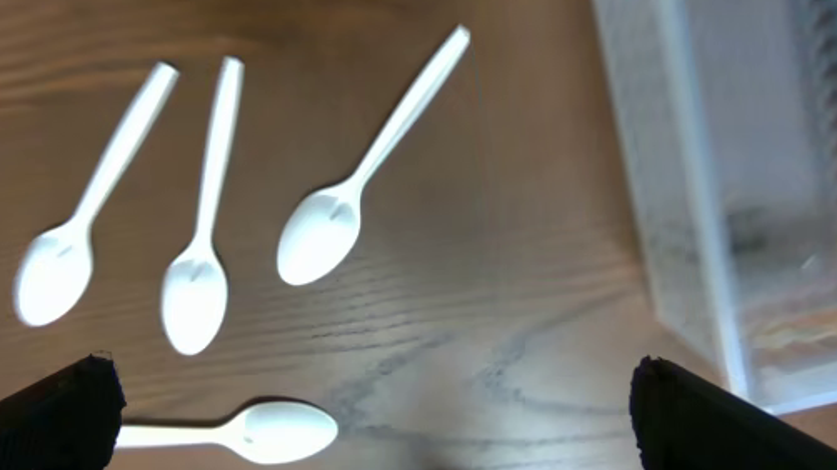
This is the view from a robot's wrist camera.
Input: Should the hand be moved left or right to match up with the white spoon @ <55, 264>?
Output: Left
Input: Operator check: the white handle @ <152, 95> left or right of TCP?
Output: Left
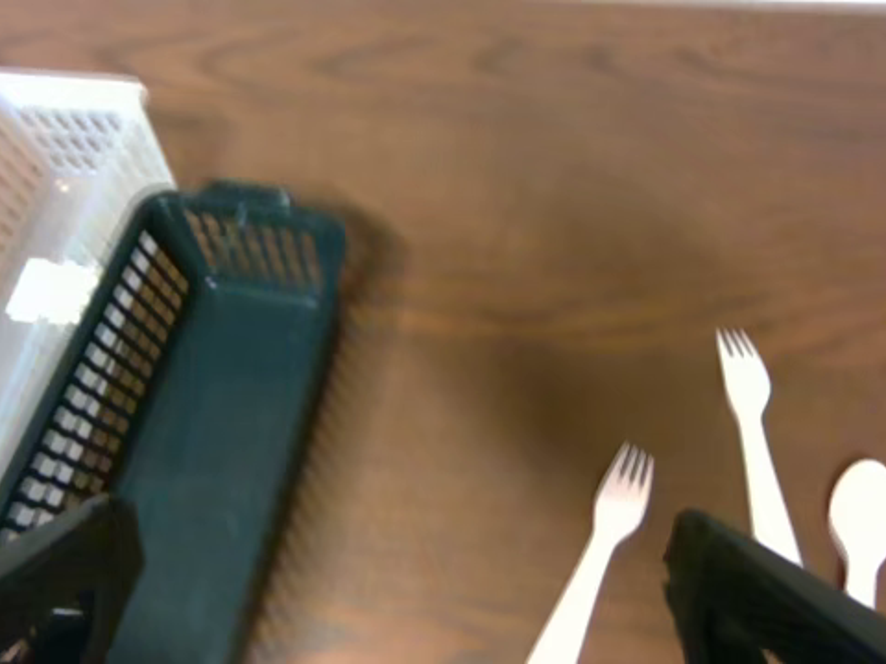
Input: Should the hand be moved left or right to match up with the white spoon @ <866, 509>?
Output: Right
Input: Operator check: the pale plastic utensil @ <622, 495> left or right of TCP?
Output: Right
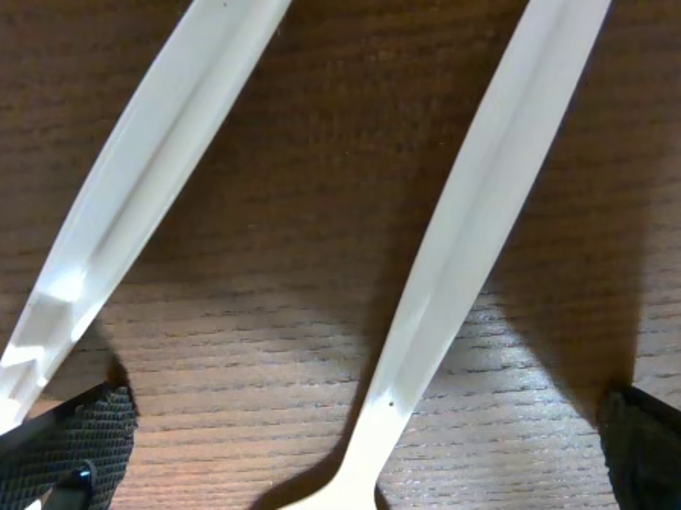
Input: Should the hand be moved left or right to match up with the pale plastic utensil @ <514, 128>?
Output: Right
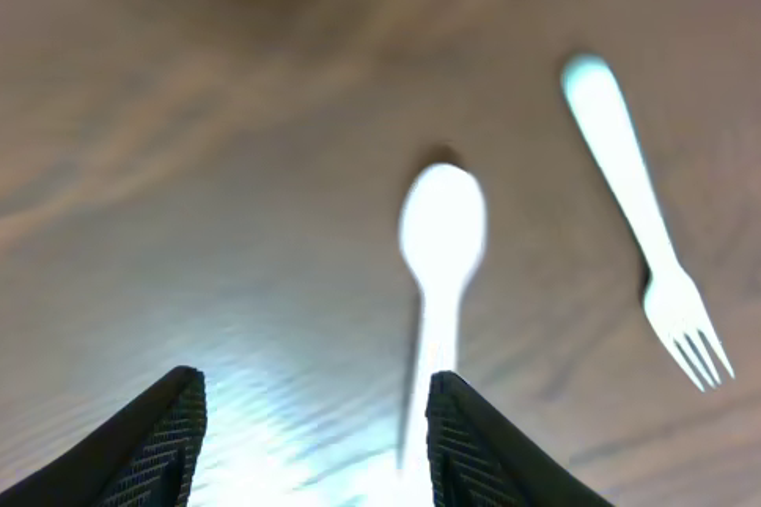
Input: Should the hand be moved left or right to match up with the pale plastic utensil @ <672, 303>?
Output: Right
